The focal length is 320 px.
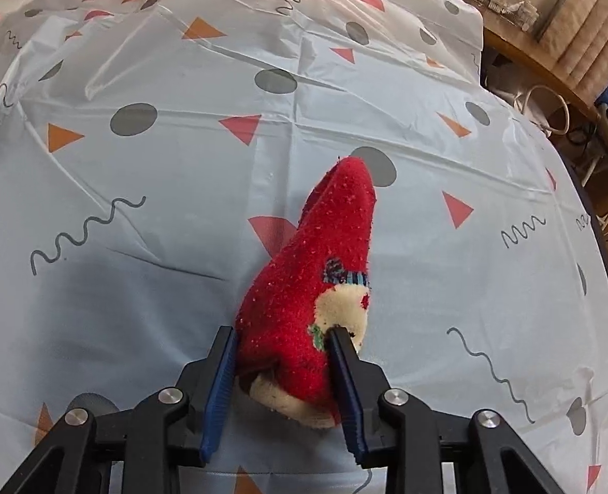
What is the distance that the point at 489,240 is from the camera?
0.184m

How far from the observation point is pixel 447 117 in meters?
0.238

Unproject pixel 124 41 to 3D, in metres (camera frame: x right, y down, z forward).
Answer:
(-0.131, -0.156, 0.173)

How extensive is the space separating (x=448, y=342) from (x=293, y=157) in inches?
5.07

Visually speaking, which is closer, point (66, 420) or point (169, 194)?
point (66, 420)

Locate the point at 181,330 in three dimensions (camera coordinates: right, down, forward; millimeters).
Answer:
(-49, 34, 118)

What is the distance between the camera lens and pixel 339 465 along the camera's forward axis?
0.347 ft

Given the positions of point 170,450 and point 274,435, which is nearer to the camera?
point 170,450

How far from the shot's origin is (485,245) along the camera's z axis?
0.594ft

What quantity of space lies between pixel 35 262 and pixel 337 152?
17.6 cm

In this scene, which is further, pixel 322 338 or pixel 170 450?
pixel 322 338

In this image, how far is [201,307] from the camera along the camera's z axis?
0.411ft

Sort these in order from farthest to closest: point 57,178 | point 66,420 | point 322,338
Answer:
point 57,178 > point 322,338 > point 66,420

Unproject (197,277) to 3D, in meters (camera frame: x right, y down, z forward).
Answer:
(-0.045, 0.013, 0.131)

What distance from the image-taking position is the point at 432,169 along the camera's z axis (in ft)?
0.655

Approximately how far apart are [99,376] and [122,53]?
8.48 inches

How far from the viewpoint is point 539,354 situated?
6.03 inches

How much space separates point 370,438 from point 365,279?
6.3 cm

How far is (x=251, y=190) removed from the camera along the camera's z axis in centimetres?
15.8

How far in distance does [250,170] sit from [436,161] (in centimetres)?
13.0

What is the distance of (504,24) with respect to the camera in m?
0.603

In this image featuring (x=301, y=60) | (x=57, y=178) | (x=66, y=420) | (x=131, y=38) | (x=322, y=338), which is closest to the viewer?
(x=66, y=420)

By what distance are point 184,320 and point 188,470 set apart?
6.1cm
